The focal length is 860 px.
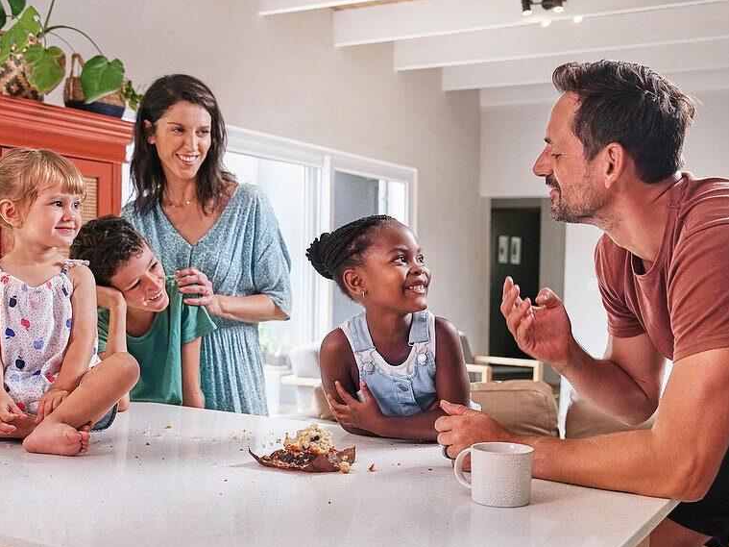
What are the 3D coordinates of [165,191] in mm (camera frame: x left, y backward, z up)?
(523, -2264, 214)

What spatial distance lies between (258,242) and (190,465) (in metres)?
0.95

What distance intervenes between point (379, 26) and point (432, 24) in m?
0.33

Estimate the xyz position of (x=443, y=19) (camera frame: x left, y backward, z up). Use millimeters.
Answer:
(-454, -5062, 1465)

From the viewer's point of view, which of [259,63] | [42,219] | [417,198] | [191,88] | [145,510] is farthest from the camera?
[417,198]

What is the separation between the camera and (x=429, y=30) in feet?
16.8

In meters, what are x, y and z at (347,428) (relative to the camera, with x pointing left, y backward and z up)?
(0.04, -1.80, -0.32)

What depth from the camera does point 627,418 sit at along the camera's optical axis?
5.74 feet

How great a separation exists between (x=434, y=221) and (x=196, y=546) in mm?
5819

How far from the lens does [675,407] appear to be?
1.24m

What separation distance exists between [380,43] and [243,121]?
179 cm

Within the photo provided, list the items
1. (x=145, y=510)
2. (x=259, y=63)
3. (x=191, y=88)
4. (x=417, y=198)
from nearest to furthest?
1. (x=145, y=510)
2. (x=191, y=88)
3. (x=259, y=63)
4. (x=417, y=198)

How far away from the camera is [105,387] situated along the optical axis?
4.96ft

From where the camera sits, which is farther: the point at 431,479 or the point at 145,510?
the point at 431,479

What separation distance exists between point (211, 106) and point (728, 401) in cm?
148

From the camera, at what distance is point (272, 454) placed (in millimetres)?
1433

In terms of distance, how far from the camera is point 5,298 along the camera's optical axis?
160 centimetres

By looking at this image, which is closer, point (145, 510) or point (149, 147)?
point (145, 510)

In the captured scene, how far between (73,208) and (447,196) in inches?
214

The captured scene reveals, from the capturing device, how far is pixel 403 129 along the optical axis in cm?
626

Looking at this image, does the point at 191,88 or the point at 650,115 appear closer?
the point at 650,115

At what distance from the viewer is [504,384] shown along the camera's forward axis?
2.65m

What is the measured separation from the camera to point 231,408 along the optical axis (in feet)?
7.34
